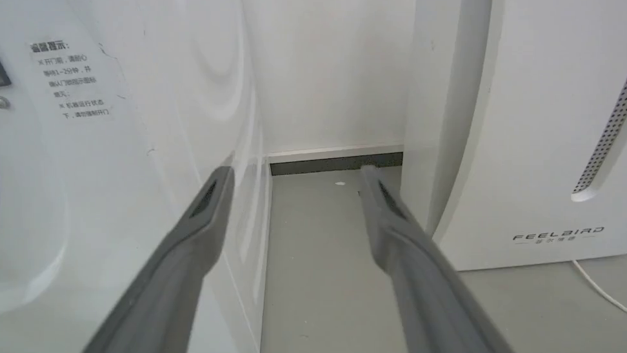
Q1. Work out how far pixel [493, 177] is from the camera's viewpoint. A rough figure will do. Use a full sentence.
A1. The camera is separated from pixel [493, 177] by 443 mm.

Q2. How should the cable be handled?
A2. Gently, without yanking it

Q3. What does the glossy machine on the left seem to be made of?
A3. Glossy plastic or painted metal

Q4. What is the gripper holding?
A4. The gripper is not holding anything.

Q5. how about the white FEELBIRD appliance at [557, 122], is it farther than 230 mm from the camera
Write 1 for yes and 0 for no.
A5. 1

